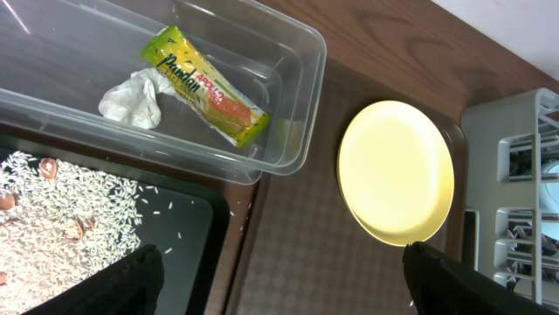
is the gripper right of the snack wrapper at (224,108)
yep

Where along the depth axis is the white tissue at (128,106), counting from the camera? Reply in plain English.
The white tissue at (128,106) sits about 24.6 centimetres away.

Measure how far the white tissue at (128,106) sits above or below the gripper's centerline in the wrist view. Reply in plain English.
Shift 0.4 centimetres up to line up.

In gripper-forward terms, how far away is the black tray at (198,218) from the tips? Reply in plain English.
About 16.0 centimetres along the axis.

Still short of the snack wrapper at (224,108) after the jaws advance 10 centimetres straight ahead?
yep

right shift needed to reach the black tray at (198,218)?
nope

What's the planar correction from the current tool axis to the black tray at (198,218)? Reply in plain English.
To line the gripper up with the black tray at (198,218) in its own frame, it should move 8.4 centimetres left and 10.9 centimetres down.

